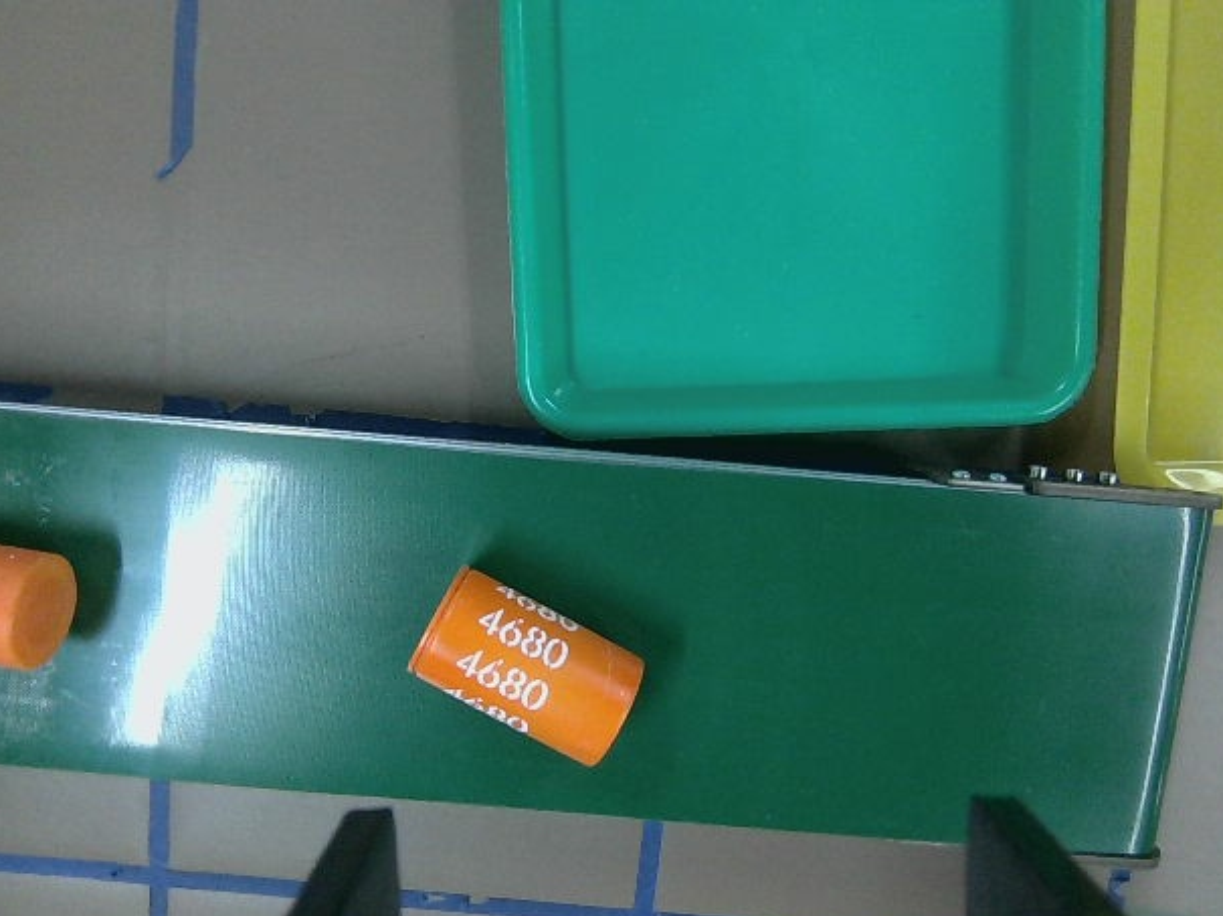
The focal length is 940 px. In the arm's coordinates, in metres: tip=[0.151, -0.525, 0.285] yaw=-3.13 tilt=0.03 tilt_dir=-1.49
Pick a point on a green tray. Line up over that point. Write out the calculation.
Green tray: pixel (801, 213)
Where the gripper would land: (639, 584)
Gap right in the picture ≈ 0.077 m
Gap up in the picture ≈ 0.156 m
Picture right, in the arm's axes = (cos(yaw), sin(yaw)) = (cos(-3.13), sin(-3.13)) = (-1.000, -0.012)
Picture up, in the arm's axes = (-sin(yaw), cos(yaw)) = (0.012, -1.000)
Move = gap right × picture right + gap up × picture up = 0.077 × (-1.000, -0.012) + 0.156 × (0.012, -1.000) = (-0.075, -0.157) m
New position = tip + move = (0.151, -0.525) + (-0.075, -0.157) = (0.076, -0.682) m
Distance to move = √((-0.075)² + (-0.157)²) = 0.174 m
Lined up before the move (within 0.02 m)? 0.174 ≥ 0.02, so no
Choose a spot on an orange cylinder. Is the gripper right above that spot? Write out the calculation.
Orange cylinder: pixel (502, 652)
Where the gripper would land: (639, 584)
Gap right in the picture ≈ -0.054 m
Gap up in the picture ≈ -0.021 m
Picture right, in the arm's axes = (cos(yaw), sin(yaw)) = (cos(-3.13), sin(-3.13)) = (-1.000, -0.012)
Picture up, in the arm's axes = (-sin(yaw), cos(yaw)) = (0.012, -1.000)
Move = gap right × picture right + gap up × picture up = -0.054 × (-1.000, -0.012) + (-0.021) × (0.012, -1.000) = (0.054, 0.022) m
New position = tip + move = (0.151, -0.525) + (0.054, 0.022) = (0.205, -0.503) m
Distance to move = √(0.054² + 0.022²) = 0.058 m
Lined up (within 0.02 m)? 0.058 ≥ 0.02, so no
